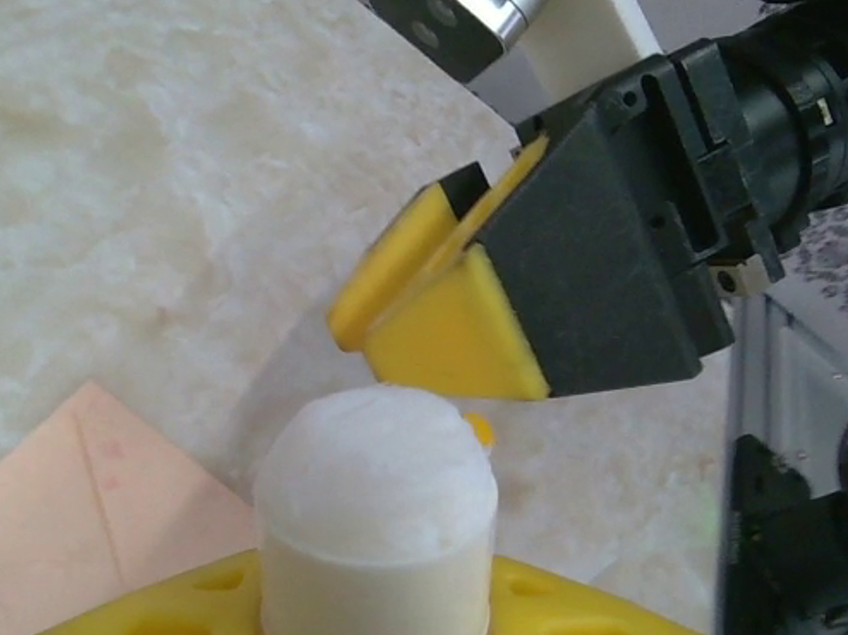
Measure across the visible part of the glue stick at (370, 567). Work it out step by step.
Actual size ~ 2.1 cm
Opposite edges: (261, 567), (490, 567)
Apparent size = 490 - 261 = 229 px
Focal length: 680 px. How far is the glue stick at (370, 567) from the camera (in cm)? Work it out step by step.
Depth = focal length * actual size / apparent size = 680 * 2.1 / 229 = 6.2 cm
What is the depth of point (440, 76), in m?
0.583
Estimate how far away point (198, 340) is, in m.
0.335
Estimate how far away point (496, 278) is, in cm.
13.3
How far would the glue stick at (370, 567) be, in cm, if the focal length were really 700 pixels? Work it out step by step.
Depth = focal length * actual size / apparent size = 700 * 2.1 / 229 = 6.4 cm
